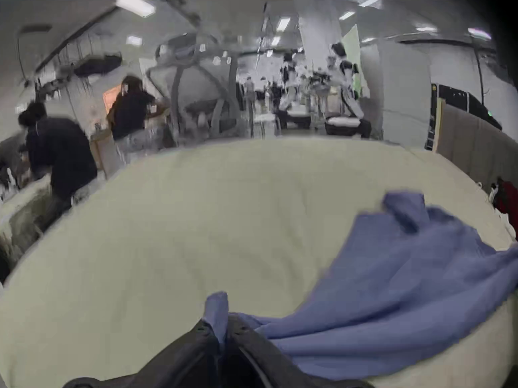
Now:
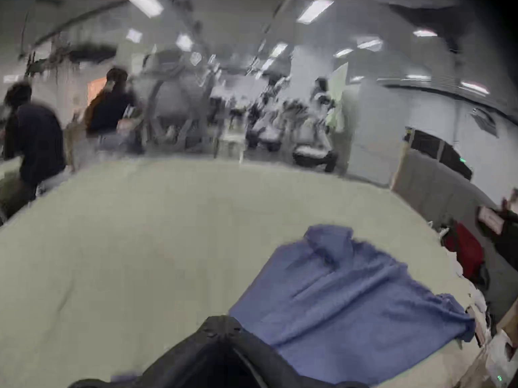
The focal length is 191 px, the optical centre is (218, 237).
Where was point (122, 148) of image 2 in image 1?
[153, 146]
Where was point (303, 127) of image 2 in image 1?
[329, 97]
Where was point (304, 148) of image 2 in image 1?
[335, 119]
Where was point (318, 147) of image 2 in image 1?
[349, 116]
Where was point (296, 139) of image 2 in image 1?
[325, 112]
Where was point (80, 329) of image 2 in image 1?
[143, 345]
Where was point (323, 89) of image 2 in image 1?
[341, 54]
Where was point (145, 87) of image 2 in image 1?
[165, 77]
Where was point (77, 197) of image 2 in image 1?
[117, 197]
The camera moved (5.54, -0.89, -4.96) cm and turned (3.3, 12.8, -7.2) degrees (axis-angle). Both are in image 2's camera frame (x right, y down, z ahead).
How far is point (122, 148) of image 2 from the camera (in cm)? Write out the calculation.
In image 1: (153, 146)
Lens distortion: too large to triangulate
Depth by eye: about 126.9 cm
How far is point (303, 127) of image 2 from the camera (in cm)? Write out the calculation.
In image 1: (329, 97)
Lens distortion: too large to triangulate
Depth by eye: about 297.6 cm
